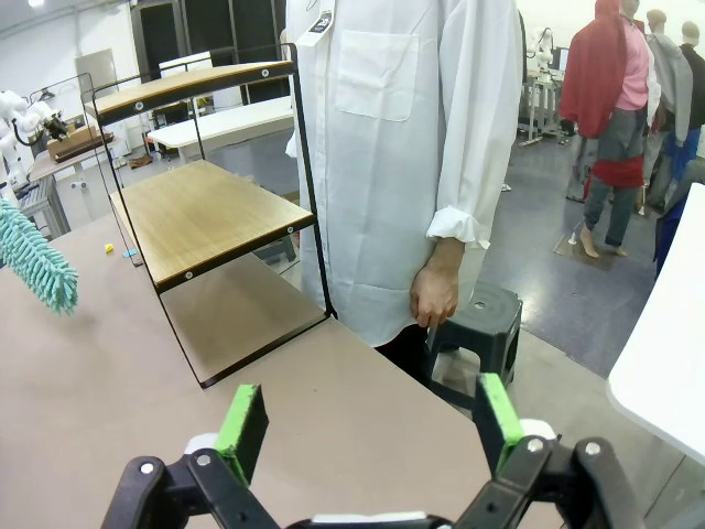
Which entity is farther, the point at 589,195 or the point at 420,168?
the point at 589,195

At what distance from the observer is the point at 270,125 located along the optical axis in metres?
1.855

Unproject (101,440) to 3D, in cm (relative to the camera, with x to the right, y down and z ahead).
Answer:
(-31.1, 20.7, 39.2)

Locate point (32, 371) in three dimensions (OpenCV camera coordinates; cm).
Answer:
(-52.6, 16.2, 48.5)

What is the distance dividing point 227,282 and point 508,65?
55.6 centimetres

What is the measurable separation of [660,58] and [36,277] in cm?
338.8

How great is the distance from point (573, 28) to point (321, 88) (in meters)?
4.548

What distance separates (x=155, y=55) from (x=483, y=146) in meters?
6.412

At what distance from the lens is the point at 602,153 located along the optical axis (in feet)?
5.981

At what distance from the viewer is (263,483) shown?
14.02 inches

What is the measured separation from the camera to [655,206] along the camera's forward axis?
256.3 cm

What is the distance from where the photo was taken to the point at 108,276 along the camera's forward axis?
70.5 centimetres

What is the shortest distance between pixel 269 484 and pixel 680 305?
26.33 inches

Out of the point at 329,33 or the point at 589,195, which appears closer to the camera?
the point at 329,33

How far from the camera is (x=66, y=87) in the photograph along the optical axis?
4.017 m

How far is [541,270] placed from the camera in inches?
79.59

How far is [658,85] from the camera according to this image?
59.82 inches

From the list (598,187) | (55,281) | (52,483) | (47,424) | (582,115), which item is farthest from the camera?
(598,187)

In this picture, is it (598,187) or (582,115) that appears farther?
(598,187)

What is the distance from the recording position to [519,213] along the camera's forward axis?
2.591m

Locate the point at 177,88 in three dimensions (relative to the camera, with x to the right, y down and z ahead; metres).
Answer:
(-0.156, -0.164, 0.304)

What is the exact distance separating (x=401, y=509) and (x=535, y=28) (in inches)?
198.62

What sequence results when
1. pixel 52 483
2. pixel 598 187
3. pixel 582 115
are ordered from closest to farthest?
pixel 52 483, pixel 582 115, pixel 598 187
